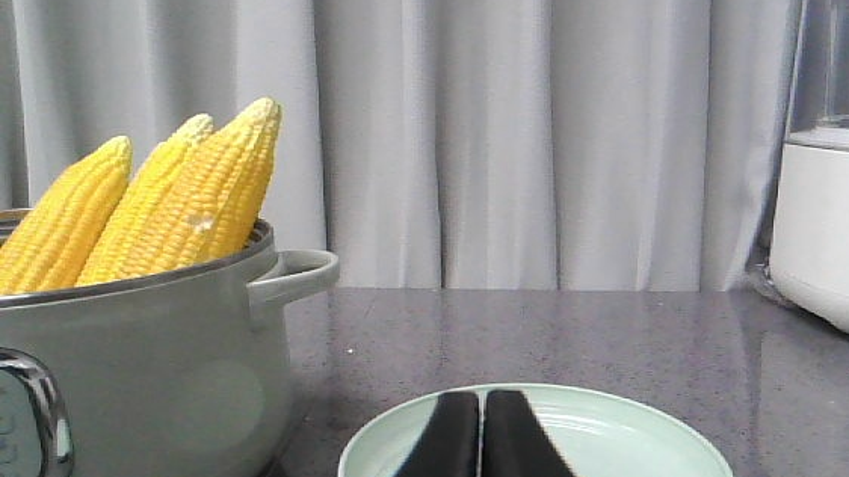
> Which way should the wrist camera pan, right or left, to push the pot at (145, 396) out of the image soonest?
right
> Quick one, camera's view: which side of the corn is farther from the gripper, left or right?
left
